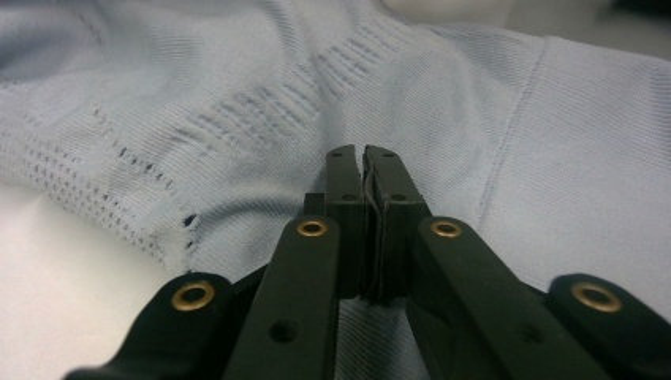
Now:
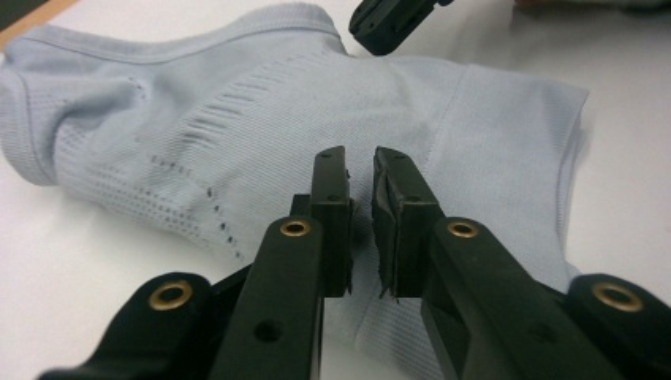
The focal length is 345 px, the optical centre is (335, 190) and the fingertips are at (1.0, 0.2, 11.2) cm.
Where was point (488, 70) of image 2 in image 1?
[576, 47]
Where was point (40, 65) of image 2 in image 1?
out of view
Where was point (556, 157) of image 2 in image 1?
[665, 165]
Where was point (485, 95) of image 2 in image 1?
[571, 87]
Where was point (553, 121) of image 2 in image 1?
[664, 118]
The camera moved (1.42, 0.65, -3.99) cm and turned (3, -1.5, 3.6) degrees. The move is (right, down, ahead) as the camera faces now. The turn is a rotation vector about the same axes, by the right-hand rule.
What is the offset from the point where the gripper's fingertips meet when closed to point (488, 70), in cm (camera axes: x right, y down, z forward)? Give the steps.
Same point in image 1: (576, 47)
Lens distortion: small
Corrected for the turn = (576, 47) rotated by (-3, 1.5, -3.6) degrees = (575, 50)
Disparity in x = 575 - 488 = 87 px
Pixels from centre = 575 - 335 = 240 px
Depth = (focal length * move right - pixels from centre * move ahead) / disparity = (345 * 1.42 - 240 * (-3.99)) / 87 = (489.9 - (-957.6)) / 87 = 1447.5 / 87 = 16.6 cm
Right of the camera = (x - centre x) * depth / focal length = (488 - 335) * 16.6 / 345 = 7.4 cm
Down from the camera = (y - centre y) * depth / focal length = (70 - 190) * 16.6 / 345 = -5.8 cm
Offset = (right, down, depth) - fingertips = (7.4, -5.8, 16.6) - (1.0, 0.2, 11.2) = (6.4, -6.0, 5.4) cm
Between the fingers? no
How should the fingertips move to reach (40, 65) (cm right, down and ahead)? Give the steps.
Same point in image 1: out of view, so can't triangulate
Depth ≈ 19.1 cm
Right of the camera ≈ -16.5 cm
Down from the camera ≈ -7.0 cm
Offset = (right, down, depth) - fingertips = (-16.5, -7.0, 19.1) - (1.0, 0.2, 11.2) = (-17.5, -7.2, 7.9) cm
Between the fingers? no
